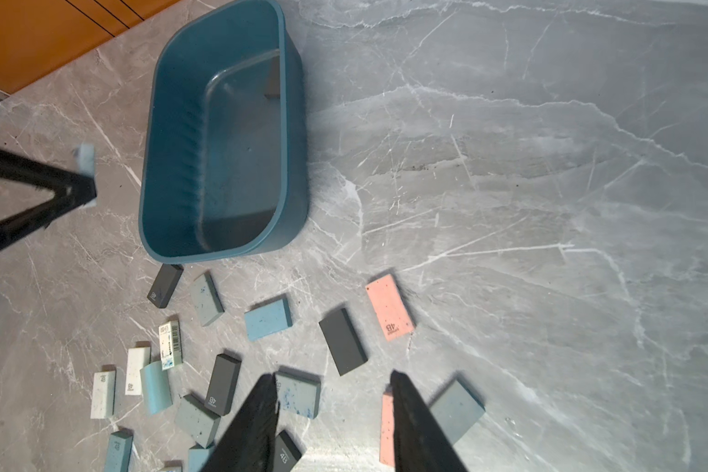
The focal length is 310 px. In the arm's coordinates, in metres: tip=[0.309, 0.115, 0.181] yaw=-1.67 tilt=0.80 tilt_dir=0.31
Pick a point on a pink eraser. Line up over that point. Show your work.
Pink eraser: pixel (390, 307)
Where the gripper would land: (415, 337)
Gap right in the image ≈ -0.017 m
Gap up in the image ≈ 0.021 m
Image right, in the arm's axes = (cos(yaw), sin(yaw)) = (cos(-1.67), sin(-1.67)) = (-0.099, -0.995)
Image up, in the arm's axes = (-sin(yaw), cos(yaw)) = (0.995, -0.099)
Move = gap right * image right + gap up * image up = -0.017 * (-0.099, -0.995) + 0.021 * (0.995, -0.099) = (0.023, 0.015) m
Target = tip + move = (0.309, 0.115) + (0.023, 0.015) = (0.332, 0.130) m
Distance to move = sqrt(0.023^2 + 0.015^2) = 0.027 m
Lined up already (within 0.02 m)? 0.027 >= 0.02, so no
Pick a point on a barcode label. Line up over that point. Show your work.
Barcode label: pixel (170, 344)
Where the gripper would land: (415, 337)
Gap right in the image ≈ -0.247 m
Gap up in the image ≈ -0.018 m
Image right, in the arm's axes = (cos(yaw), sin(yaw)) = (cos(-1.67), sin(-1.67)) = (-0.099, -0.995)
Image up, in the arm's axes = (-sin(yaw), cos(yaw)) = (0.995, -0.099)
Move = gap right * image right + gap up * image up = -0.247 * (-0.099, -0.995) + (-0.018) * (0.995, -0.099) = (0.007, 0.248) m
Target = tip + move = (0.309, 0.115) + (0.007, 0.248) = (0.316, 0.363) m
Distance to move = sqrt(0.007^2 + 0.248^2) = 0.248 m
Lined up already (within 0.02 m)? 0.248 >= 0.02, so no
